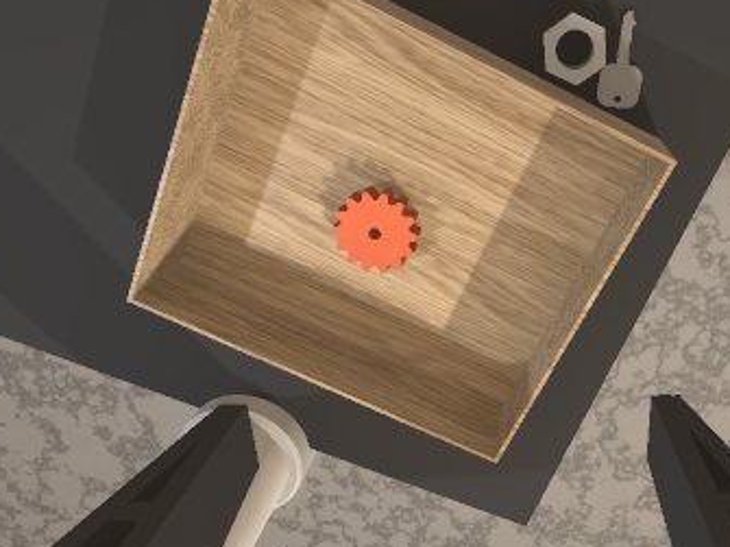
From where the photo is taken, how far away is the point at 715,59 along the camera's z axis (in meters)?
0.34

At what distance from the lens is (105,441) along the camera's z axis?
5.642 ft

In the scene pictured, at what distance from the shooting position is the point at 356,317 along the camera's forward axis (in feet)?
1.50

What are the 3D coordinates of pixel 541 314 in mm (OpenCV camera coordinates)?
(114, 27, 423)

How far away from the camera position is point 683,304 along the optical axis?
124.8 centimetres

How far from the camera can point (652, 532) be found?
1.46 m

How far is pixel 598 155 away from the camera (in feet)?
1.24

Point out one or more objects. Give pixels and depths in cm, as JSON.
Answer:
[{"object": "nut", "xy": [593, 59], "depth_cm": 34.7}, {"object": "bin", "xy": [419, 131], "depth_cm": 40.0}, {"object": "gear", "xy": [378, 216], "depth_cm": 41.1}]

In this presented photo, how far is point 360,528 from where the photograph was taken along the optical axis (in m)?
1.65

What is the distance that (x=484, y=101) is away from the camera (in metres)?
0.38
